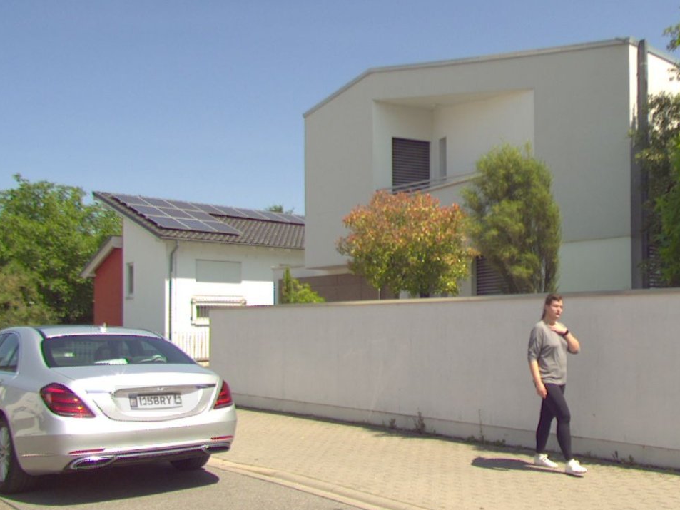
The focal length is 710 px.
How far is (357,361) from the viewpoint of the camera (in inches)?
409

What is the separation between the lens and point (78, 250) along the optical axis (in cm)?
4363

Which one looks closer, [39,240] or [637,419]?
[637,419]

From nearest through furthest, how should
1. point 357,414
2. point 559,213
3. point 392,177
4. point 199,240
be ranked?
point 559,213, point 357,414, point 392,177, point 199,240

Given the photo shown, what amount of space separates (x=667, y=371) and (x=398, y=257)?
5836mm

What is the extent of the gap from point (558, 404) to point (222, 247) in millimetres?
20309

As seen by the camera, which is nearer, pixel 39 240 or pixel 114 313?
pixel 114 313

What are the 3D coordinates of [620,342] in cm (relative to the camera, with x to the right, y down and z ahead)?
(289, 87, 701)

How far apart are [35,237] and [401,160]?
33133 millimetres

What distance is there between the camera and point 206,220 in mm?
29131

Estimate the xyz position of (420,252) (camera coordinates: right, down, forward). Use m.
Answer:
(1.36, -0.04, 11.90)

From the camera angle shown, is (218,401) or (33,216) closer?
(218,401)

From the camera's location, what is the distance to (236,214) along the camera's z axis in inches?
1273

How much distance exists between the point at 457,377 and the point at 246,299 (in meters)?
18.9

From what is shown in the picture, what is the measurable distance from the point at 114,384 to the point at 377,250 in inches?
255

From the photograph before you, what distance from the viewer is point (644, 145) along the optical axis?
11.2 metres

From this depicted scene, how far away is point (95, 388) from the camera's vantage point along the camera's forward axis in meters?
5.73

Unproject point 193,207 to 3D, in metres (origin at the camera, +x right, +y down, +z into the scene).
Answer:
(-5.95, -1.84, 31.10)

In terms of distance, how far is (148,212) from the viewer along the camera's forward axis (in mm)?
28029

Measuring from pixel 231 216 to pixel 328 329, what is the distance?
819 inches

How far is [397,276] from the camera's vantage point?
40.4ft

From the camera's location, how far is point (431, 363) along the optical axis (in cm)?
921

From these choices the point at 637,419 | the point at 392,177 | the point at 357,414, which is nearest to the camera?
the point at 637,419
